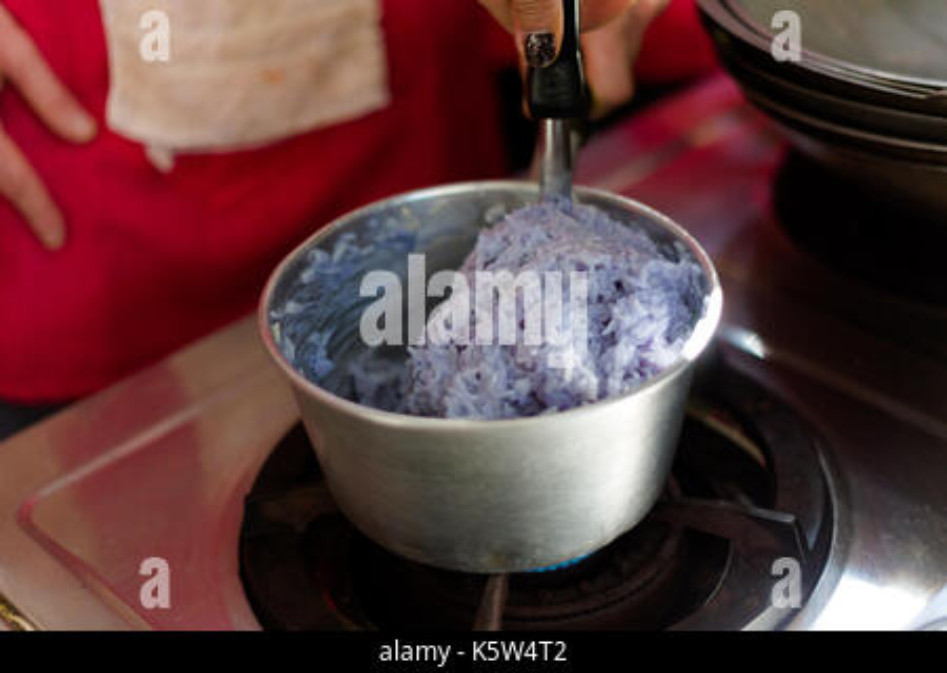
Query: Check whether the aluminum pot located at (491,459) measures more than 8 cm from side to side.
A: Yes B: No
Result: A
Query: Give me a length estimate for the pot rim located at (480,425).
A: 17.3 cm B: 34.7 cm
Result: A
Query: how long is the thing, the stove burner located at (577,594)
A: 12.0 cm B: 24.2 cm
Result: B
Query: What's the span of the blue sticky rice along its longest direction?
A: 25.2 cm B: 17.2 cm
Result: B
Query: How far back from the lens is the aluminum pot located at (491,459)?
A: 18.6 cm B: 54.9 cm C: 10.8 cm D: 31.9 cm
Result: B
